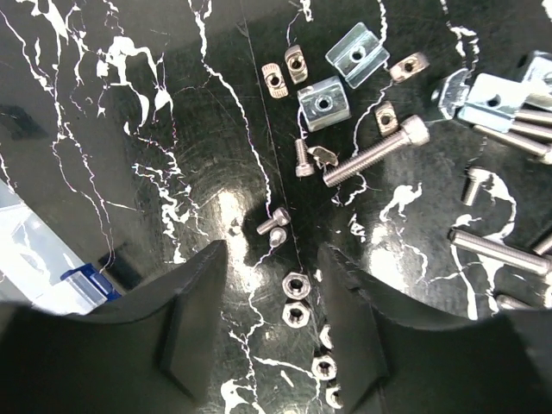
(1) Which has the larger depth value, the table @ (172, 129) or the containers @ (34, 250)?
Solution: the containers
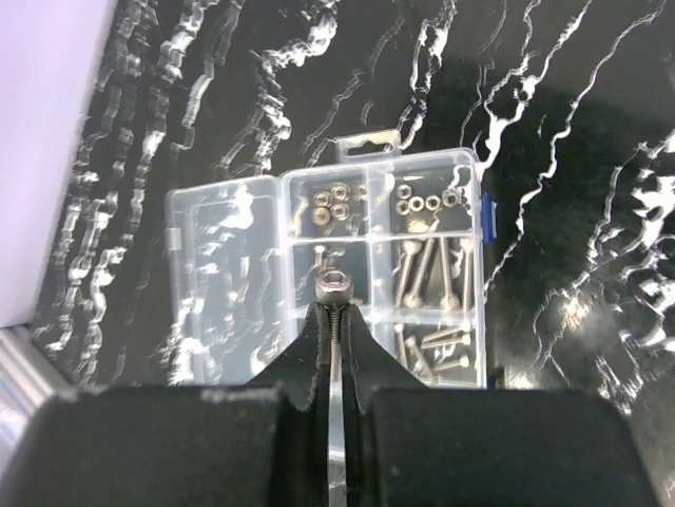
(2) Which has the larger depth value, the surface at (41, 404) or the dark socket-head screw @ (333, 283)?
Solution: the dark socket-head screw @ (333, 283)
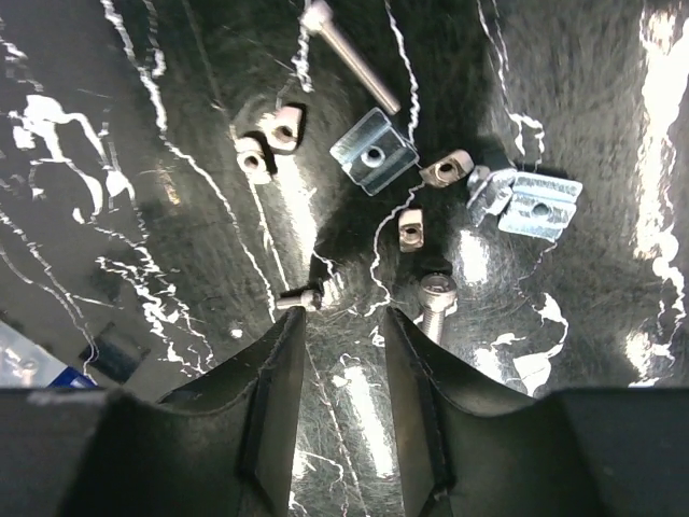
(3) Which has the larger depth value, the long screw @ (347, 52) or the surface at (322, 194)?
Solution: the surface at (322, 194)
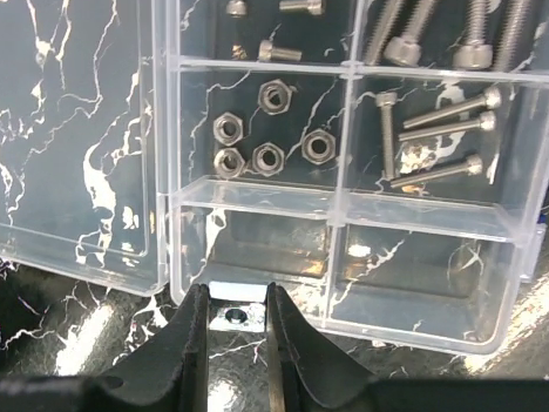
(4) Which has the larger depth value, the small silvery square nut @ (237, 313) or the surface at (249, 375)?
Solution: the surface at (249, 375)
